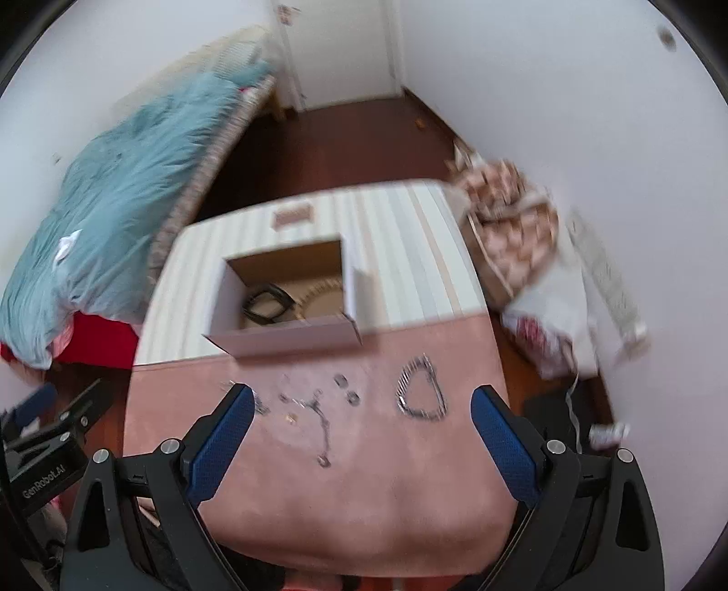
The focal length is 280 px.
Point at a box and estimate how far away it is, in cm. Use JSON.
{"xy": [296, 267], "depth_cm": 38.3}
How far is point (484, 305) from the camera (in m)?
0.348
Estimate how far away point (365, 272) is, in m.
0.396
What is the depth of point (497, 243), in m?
0.709
